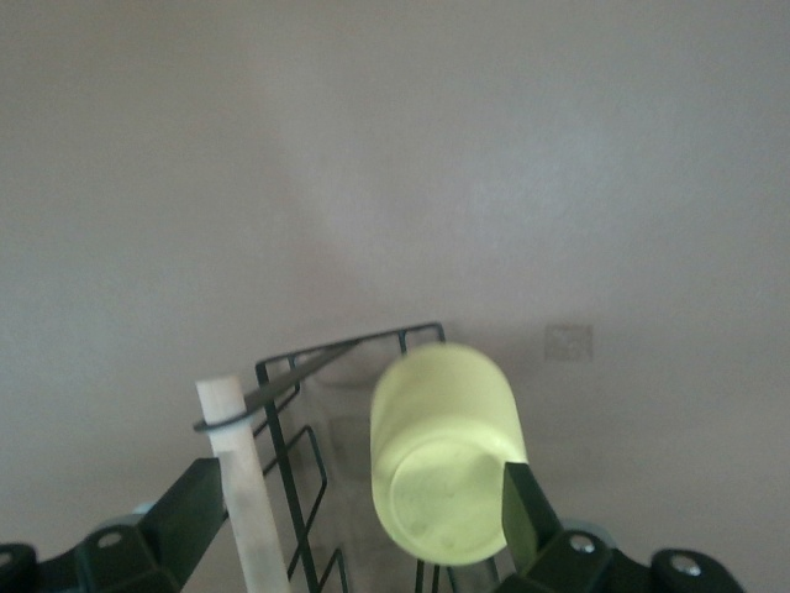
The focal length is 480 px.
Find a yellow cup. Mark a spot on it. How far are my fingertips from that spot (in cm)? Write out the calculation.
Where the fingertips would meet: at (366, 472), depth ≈ 16.4 cm
Yellow cup: at (441, 460), depth ≈ 16.2 cm
Forward = object depth − fingertip depth = 16.2 − 16.4 = -0.2 cm
Right of the fingertips ≈ 2.5 cm
Down from the fingertips ≈ -0.5 cm
Straight-line distance = √(forward² + right² + down²) = √((-0.2)² + 2.5² + (-0.5)²) = 2.6 cm
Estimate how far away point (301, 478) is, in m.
0.335
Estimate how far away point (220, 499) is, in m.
0.149
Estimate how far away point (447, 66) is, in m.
0.308
